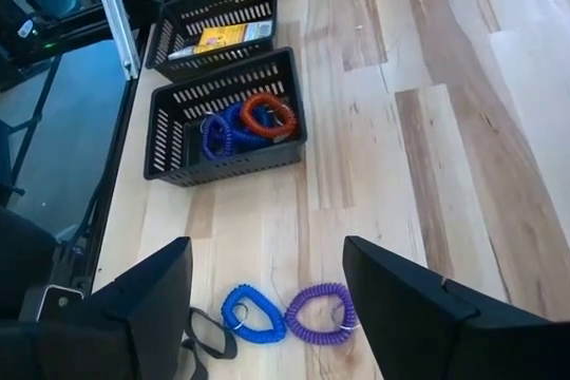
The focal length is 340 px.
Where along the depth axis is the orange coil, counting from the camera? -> Looks like 35.2 cm.
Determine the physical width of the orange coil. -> It measures about 5.5 cm.
